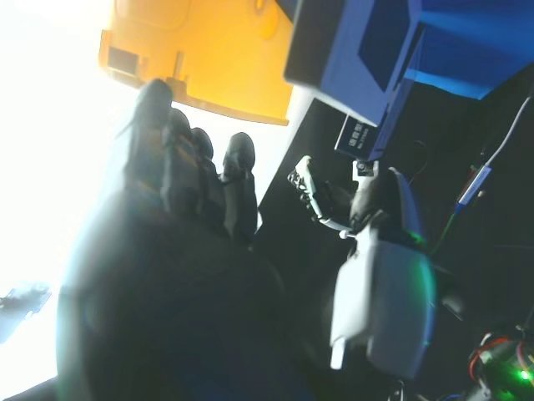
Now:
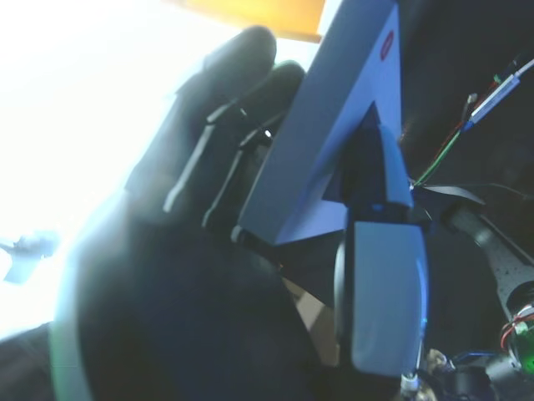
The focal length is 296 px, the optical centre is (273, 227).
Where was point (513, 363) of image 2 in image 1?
[485, 393]
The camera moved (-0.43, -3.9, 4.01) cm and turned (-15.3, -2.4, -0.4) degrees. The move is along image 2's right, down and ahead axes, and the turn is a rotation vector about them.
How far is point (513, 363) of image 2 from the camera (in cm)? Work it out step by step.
Match in image 1: (485, 393)
Lens distortion: too large to triangulate
Estimated depth ~ 26.5 cm
